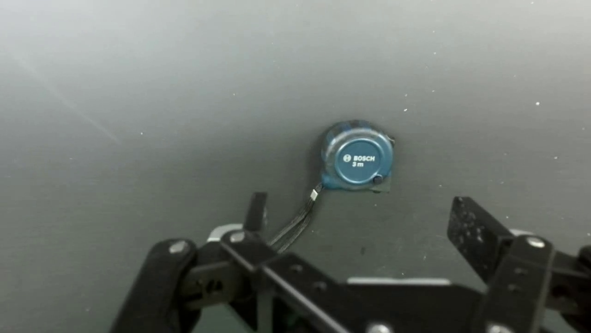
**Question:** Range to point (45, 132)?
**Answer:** 12.1 inches

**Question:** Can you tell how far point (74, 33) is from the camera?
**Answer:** 11.1 inches

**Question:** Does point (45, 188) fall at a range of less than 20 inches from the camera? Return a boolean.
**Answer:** true

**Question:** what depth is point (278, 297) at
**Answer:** 3.6 inches

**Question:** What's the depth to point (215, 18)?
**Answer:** 11.1 inches

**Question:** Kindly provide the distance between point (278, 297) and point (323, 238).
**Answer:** 10.5 inches

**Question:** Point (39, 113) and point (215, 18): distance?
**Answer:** 7.0 inches

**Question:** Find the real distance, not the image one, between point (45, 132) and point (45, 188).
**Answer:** 2.2 inches

